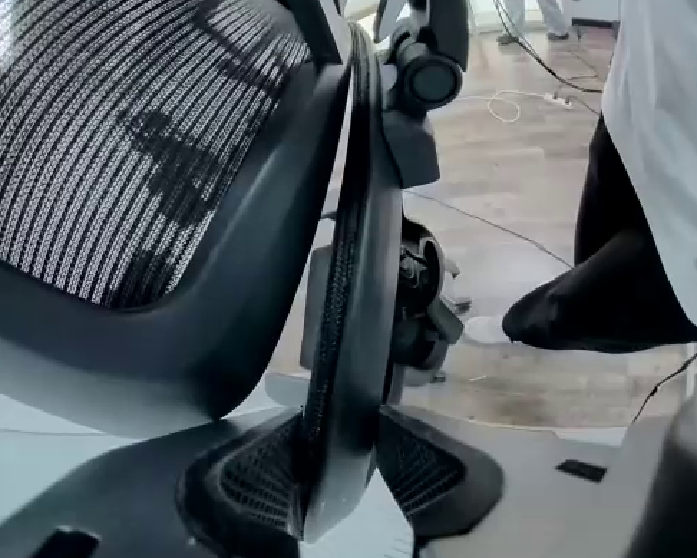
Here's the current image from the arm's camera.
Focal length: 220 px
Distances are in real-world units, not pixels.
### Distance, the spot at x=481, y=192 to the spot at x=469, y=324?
29.6 in

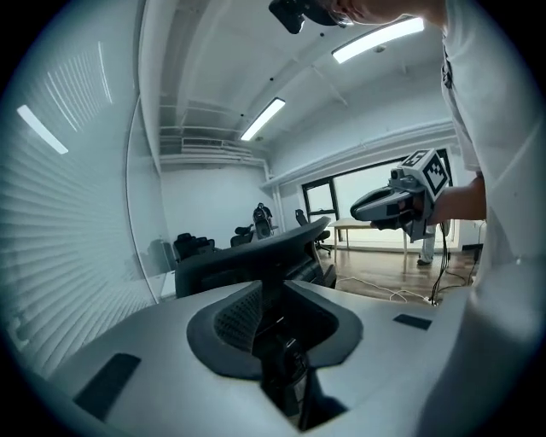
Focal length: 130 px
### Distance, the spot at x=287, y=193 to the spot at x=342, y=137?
88.5 in

